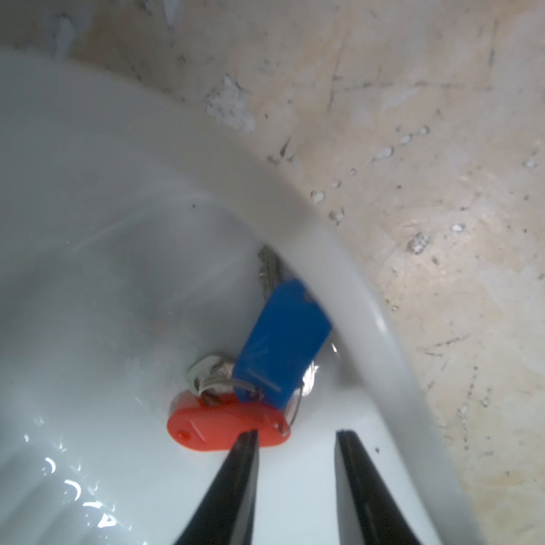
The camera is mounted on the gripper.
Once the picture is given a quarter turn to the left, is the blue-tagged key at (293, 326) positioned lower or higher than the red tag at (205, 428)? higher
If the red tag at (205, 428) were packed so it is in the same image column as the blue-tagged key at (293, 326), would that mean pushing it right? yes
